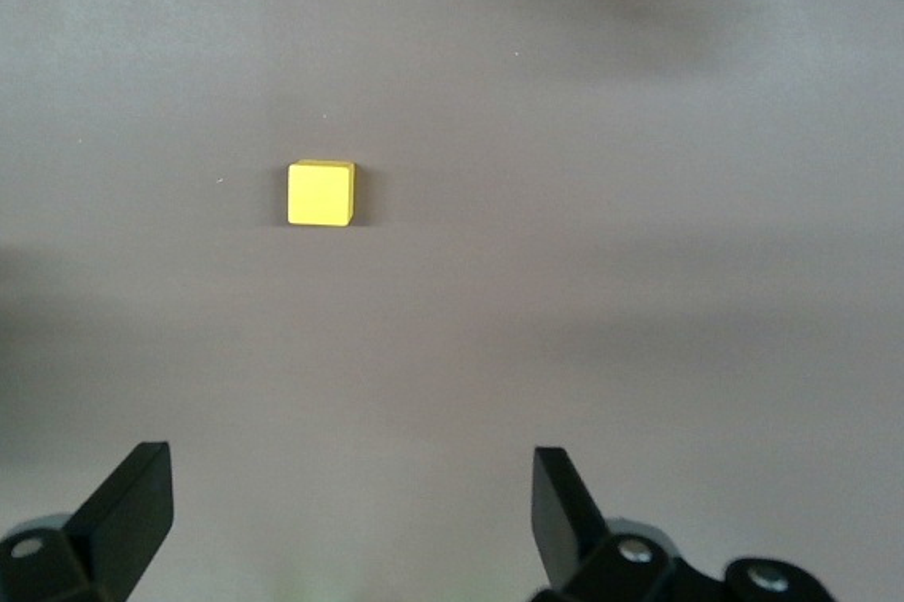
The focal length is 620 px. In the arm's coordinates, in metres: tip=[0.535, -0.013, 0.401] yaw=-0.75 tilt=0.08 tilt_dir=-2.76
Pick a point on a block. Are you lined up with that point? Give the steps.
Block: pixel (320, 193)
Spot straight below the gripper: (397, 220)
Error right in the picture ≈ -0.061 m
Error up in the picture ≈ 0.030 m
Picture right, in the arm's axes = (cos(yaw), sin(yaw)) = (cos(-0.75), sin(-0.75)) = (0.732, -0.682)
Picture up, in the arm's axes = (-sin(yaw), cos(yaw)) = (0.682, 0.732)
Move = error right * picture right + error up * picture up = -0.061 * (0.732, -0.682) + 0.030 * (0.682, 0.732) = (-0.024, 0.064) m
New position = tip + move = (0.535, -0.013) + (-0.024, 0.064) = (0.511, 0.051) m
Length of the move = sqrt((-0.024)^2 + 0.064^2) = 0.068 m
Lined up (within 0.02 m)? 0.068 >= 0.02, so no
